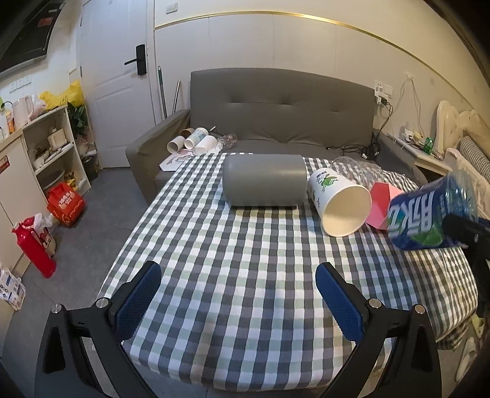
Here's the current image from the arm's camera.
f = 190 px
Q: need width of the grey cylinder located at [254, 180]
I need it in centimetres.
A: About 6.5 cm
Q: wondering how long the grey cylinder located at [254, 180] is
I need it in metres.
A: About 0.101 m
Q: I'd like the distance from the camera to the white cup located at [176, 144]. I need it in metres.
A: About 0.906 m
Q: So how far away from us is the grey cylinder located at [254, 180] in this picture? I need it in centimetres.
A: About 21.9 cm
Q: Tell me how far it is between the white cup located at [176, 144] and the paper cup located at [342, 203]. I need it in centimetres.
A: About 90.0 cm
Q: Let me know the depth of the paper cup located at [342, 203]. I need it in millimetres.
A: About 199 mm
